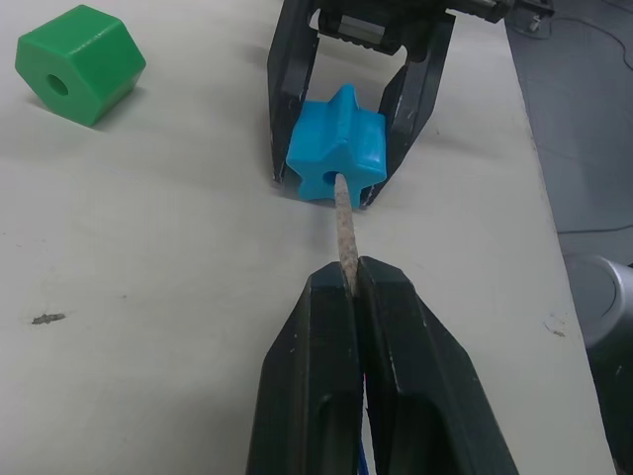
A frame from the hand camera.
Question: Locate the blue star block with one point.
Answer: [335, 146]

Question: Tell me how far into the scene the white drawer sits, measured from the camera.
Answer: I can't answer that: there isn't a white drawer in the photo.

